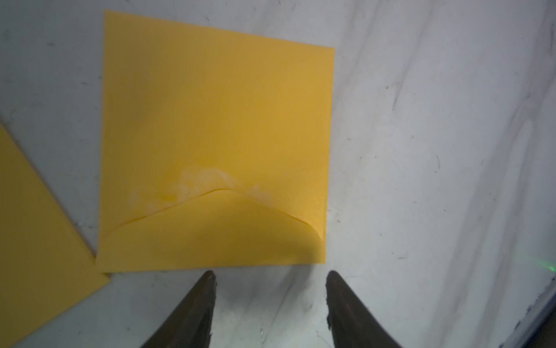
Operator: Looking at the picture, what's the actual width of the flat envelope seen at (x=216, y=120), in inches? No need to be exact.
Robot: Close to 4in.
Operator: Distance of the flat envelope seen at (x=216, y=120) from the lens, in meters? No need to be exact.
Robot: Approximately 0.10m.
